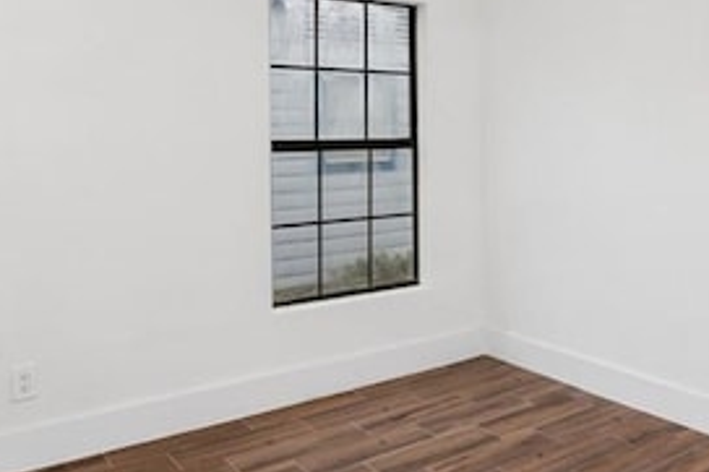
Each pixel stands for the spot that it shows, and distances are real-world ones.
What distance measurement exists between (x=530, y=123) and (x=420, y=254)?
0.94m

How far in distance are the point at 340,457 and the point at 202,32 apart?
1.90m

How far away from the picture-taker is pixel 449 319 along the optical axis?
4349 millimetres

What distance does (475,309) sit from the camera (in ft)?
14.6

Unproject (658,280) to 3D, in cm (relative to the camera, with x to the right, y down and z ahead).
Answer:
(139, 20, 340)

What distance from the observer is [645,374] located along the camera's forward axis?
350cm

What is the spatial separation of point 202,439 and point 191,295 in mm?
604

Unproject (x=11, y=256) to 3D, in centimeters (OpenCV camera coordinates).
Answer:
(-129, 6, 318)

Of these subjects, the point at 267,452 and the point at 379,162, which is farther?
the point at 379,162

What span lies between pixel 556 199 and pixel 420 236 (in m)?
0.78

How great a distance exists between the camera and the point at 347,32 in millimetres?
4047

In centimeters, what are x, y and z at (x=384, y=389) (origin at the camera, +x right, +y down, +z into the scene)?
(17, 76, 400)

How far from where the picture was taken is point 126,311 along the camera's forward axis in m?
3.43

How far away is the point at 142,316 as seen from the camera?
11.4 ft

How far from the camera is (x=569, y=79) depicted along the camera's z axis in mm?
3736

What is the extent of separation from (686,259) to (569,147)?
2.82ft

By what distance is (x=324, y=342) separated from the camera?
3.94 metres

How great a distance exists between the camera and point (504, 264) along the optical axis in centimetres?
431

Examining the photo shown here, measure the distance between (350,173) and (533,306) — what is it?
48.0 inches

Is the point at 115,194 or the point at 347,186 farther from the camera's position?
the point at 347,186
